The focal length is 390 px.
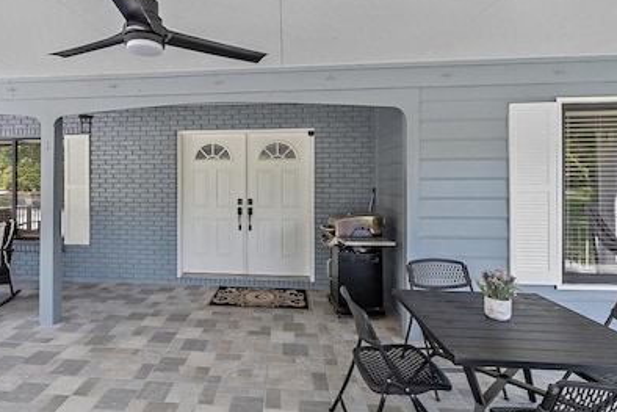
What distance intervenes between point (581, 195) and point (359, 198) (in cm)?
224

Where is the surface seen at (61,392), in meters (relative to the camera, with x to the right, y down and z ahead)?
(-1.73, 1.29, 2.59)

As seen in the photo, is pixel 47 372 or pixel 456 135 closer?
pixel 47 372

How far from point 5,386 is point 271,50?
3.22 metres

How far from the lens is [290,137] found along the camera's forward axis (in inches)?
205

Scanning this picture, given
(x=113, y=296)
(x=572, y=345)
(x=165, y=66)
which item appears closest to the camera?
(x=572, y=345)

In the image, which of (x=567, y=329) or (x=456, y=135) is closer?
(x=567, y=329)

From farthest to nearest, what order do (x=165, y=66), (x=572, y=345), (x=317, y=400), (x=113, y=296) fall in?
(x=113, y=296)
(x=165, y=66)
(x=317, y=400)
(x=572, y=345)

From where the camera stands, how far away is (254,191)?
5248 mm

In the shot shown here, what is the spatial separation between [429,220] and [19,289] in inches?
200

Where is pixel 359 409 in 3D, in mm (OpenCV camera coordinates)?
(291, 1290, 2698)

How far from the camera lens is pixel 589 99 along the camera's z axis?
3.69m

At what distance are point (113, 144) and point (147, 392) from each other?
3.57 meters

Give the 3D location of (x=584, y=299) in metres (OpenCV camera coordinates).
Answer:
(2.34, 0.78, 3.85)

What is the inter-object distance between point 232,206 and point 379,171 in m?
1.99

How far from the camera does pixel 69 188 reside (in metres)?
5.04

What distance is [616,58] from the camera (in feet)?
11.9

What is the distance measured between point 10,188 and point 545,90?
21.9 ft

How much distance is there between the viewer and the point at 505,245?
3.79 metres

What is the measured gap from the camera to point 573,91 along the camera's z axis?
12.1 feet

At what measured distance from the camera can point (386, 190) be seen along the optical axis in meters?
4.70

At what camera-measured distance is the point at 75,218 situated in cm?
509
